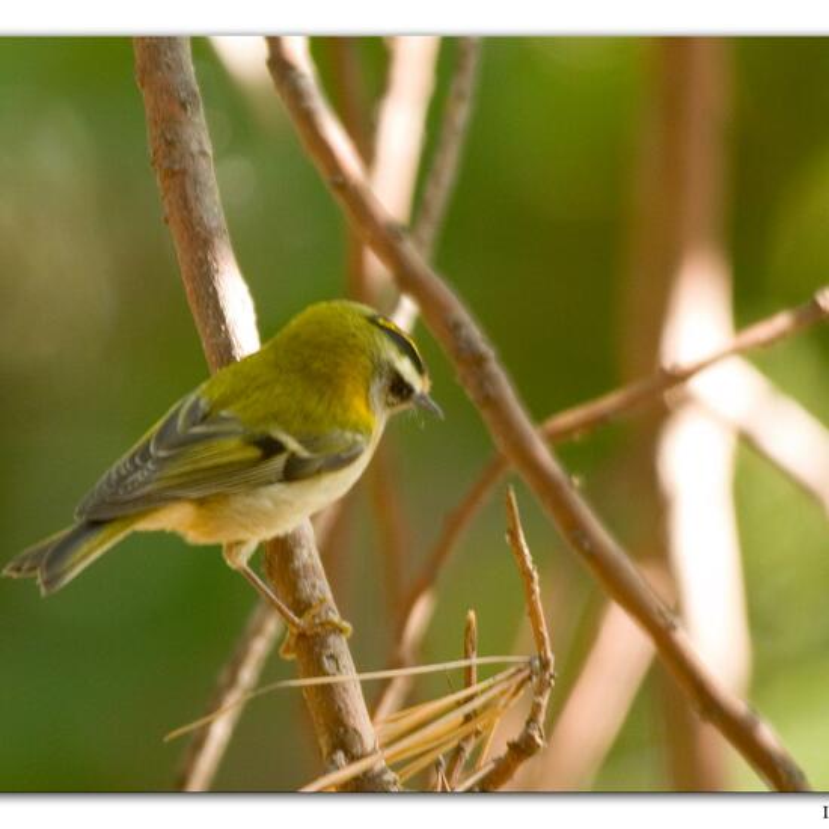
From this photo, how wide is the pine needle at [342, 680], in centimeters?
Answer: 0.1 centimeters
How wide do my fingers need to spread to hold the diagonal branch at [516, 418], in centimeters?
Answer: 0.7 centimeters
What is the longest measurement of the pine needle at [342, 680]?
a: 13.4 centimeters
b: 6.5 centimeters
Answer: b
